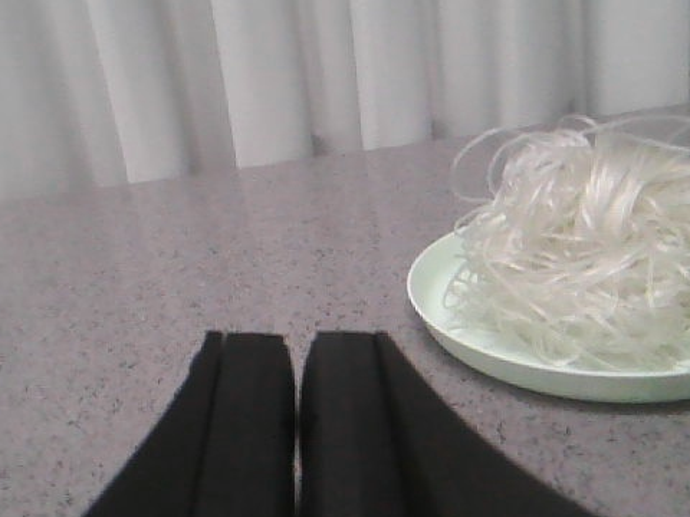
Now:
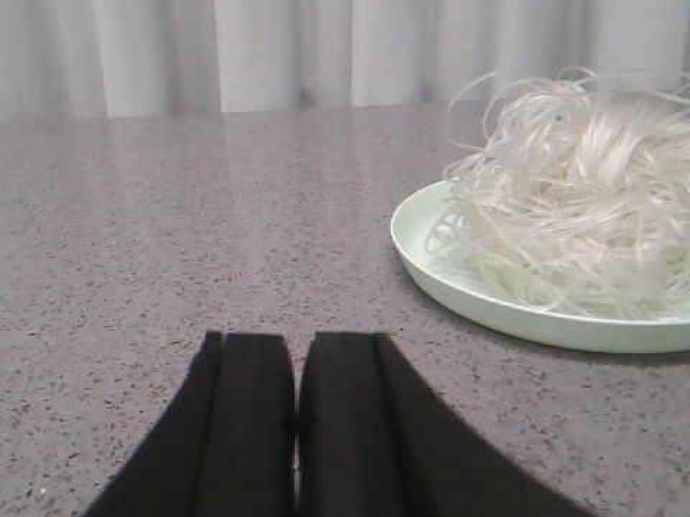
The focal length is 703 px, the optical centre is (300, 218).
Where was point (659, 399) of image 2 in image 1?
[683, 449]
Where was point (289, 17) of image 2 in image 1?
[295, 72]
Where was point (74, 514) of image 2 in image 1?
out of view
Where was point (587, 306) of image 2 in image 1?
[605, 357]
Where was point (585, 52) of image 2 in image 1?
[590, 75]
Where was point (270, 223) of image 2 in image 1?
[292, 285]
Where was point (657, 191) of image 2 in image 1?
[664, 237]
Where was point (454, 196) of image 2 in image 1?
[466, 252]
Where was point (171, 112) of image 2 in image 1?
[189, 172]
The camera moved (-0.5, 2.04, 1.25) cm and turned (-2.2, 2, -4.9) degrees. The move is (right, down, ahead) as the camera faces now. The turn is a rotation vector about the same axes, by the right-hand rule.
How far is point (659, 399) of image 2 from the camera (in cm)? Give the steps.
Match in image 1: (683, 449)
Lens distortion: small
With the camera's turn undone = (683, 449) rotated by (2.2, -2, 4.9) degrees = (628, 445)
Disparity in y = 445 - 399 = 46 px
Pixels from centre = 445 - 218 = 227 px
Depth = (focal length × move down - pixels from centre × move ahead) / disparity = (703 × 2.04 - 227 × 1.25) / 46 = (1434.12 - 283.75) / 46 = 1150.37 / 46 = 25.0 cm
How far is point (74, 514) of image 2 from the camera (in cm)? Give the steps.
Match in image 1: out of view, so can't triangulate
Depth ≈ 21.6 cm
